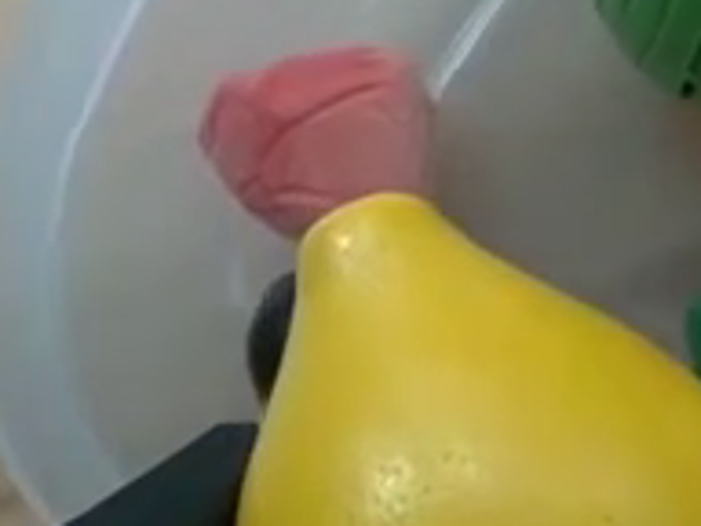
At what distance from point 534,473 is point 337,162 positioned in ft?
0.24

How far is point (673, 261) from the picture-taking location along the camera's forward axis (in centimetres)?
17.7

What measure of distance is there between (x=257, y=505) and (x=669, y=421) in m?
0.03

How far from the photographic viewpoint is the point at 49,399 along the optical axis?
200mm

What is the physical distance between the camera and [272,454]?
0.321 feet

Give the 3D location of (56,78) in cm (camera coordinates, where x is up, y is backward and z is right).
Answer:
(3.2, -20.5, -5.0)

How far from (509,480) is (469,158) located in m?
0.10

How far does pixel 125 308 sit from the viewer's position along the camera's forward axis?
0.20 meters

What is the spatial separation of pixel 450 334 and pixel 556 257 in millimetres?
88

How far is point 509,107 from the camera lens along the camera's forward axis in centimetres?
18.5

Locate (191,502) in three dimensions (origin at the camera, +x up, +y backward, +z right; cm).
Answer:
(-1.8, -8.8, -1.2)

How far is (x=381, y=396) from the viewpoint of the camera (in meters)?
0.09

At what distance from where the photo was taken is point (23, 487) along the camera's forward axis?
201mm

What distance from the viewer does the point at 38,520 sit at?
20.2 cm

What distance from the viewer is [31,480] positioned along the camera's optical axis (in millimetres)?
200

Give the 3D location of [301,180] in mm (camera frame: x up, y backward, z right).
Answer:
(11, -153, -6)

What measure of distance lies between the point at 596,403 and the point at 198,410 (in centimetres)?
11.1
